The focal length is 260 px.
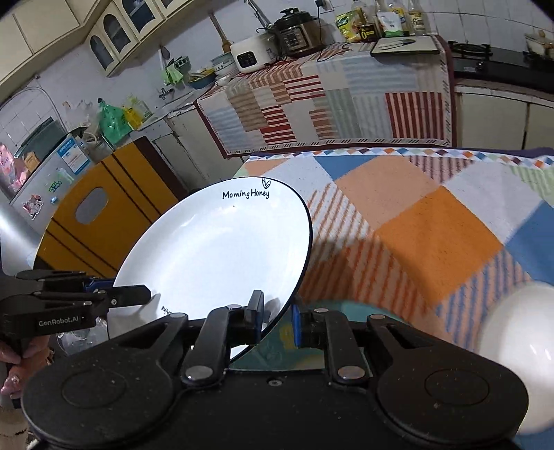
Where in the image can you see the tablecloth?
[432, 235]

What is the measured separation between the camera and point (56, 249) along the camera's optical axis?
410 millimetres

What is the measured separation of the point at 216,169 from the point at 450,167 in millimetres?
1732

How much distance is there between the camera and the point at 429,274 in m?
0.24

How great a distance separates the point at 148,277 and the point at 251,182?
0.13m

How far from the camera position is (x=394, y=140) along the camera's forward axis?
105.6cm

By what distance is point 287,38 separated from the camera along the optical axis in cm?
102.0

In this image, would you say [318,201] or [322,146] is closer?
[318,201]

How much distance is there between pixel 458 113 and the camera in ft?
2.54

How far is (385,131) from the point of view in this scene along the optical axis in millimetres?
1038

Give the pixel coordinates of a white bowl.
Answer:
(512,332)

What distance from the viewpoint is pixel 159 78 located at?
1.78 metres

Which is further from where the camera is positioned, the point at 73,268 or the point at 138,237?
the point at 138,237

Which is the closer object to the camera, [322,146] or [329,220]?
[329,220]

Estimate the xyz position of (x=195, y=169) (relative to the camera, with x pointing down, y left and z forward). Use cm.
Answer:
(-55.7, 64.1, 195.7)

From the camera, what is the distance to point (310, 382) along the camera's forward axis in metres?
0.06

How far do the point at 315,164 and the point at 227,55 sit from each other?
1417mm

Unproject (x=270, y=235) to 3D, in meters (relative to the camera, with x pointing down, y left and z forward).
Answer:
(-0.002, 0.003, 0.183)
